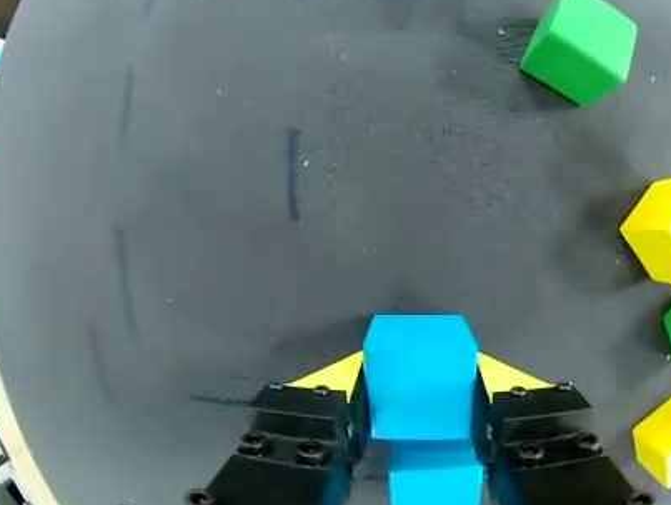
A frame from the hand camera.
1. camera to point <150, 234> distance pls
Give it in centimetres.
~13.2 cm
2. Please tell me the depth of point <455, 467> as seen from the camera. Give it in centimetres.
~9.2 cm
3. Measure point <125, 124> to point <170, 367>, straight line. Give it in centimetres.
~10.6 cm
4. Give me the depth of point <432, 347>. Give it in centimetres.
~9.0 cm
5. How much larger is the depth of point <170, 367> than that of point <372, 165> in centimetres?
~2.1 cm
